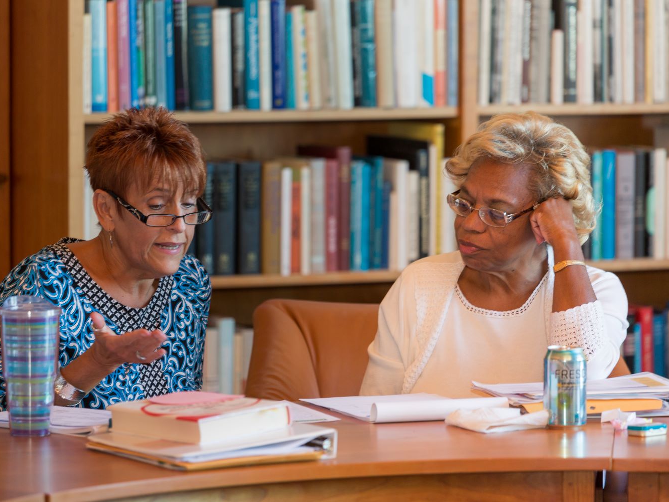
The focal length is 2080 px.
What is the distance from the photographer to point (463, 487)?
3.14m

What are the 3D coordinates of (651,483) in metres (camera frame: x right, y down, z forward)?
(0.48, 0.35, 3.17)

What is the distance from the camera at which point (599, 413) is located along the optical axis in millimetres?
3587

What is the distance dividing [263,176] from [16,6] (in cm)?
85

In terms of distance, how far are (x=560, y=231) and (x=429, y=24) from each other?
5.83ft

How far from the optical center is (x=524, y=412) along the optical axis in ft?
11.7

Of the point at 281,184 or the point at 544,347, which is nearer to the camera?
the point at 544,347

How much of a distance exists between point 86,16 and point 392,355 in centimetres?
139

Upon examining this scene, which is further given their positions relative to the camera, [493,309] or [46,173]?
[46,173]

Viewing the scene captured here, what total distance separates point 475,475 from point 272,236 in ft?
9.55

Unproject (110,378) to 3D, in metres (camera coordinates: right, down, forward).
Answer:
(-0.46, 0.26, 4.30)

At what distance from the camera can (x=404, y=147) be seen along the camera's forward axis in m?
6.35

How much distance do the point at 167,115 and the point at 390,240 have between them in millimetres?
1822

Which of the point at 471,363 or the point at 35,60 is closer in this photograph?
the point at 471,363

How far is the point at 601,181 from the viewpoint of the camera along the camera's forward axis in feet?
21.4

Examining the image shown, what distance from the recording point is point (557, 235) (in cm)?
440

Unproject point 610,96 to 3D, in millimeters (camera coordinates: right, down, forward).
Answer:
(858, -481, 6491)

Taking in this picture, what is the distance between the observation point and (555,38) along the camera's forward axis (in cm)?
630

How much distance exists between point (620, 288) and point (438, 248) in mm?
1705

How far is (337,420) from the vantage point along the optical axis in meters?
3.54

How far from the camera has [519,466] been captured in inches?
122
